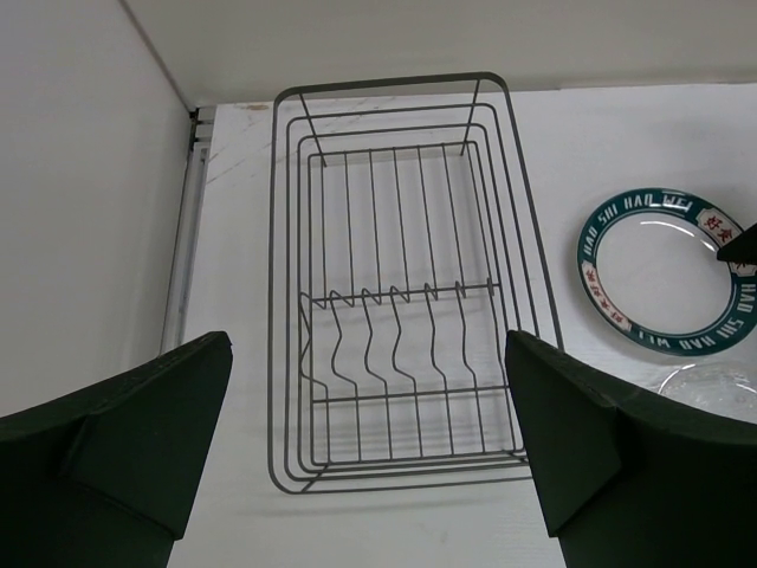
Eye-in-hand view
> What's the horizontal offset of the dish rack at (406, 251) from the tool tip in this view? Give it in centimeters.
Right by 3.5 cm.
> what's the forward distance to the dish rack from the fingertips along the approach axis
Give it in centimeters.
29.3 cm.
